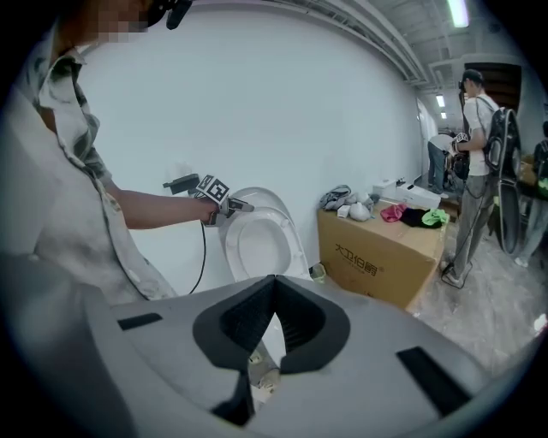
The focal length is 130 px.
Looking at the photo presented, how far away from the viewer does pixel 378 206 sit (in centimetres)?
86.1

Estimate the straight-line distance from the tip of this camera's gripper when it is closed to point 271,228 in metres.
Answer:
0.548

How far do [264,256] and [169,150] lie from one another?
776 millimetres

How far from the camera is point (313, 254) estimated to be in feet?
3.866

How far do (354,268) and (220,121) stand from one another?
126.0 cm

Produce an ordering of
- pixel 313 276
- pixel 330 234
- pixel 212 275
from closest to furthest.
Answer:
pixel 212 275
pixel 330 234
pixel 313 276

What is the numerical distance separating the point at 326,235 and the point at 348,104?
121.8 cm

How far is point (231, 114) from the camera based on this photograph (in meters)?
0.618

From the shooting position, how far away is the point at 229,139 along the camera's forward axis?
0.660 metres

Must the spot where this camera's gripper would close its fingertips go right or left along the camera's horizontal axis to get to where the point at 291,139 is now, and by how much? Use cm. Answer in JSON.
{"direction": "right", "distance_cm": 11.4}

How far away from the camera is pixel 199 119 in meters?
0.561

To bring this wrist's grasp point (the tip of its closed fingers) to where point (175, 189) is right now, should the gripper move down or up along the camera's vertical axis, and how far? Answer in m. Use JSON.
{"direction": "up", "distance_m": 0.172}

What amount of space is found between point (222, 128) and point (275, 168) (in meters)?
0.402

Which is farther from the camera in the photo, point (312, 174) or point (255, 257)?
point (312, 174)

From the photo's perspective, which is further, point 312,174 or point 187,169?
point 312,174

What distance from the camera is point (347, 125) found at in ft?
3.090

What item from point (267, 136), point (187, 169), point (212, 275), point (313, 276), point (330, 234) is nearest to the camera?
point (187, 169)

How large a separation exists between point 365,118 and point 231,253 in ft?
5.541

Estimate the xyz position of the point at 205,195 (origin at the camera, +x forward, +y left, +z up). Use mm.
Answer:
(373, 218, 54)

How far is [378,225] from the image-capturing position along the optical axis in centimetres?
65.2

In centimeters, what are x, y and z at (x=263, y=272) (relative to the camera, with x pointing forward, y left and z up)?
(66.9, 6.7, -32.9)

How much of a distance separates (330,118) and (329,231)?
91.6 centimetres

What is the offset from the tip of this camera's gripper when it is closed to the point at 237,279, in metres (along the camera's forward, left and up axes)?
(0.448, 0.171, -0.261)

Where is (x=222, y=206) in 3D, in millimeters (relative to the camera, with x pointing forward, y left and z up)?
(391, 169, 19)

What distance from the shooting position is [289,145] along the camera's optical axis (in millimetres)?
803

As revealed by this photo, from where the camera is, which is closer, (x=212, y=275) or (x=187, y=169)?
(x=187, y=169)

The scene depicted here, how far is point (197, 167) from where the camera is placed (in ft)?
2.078
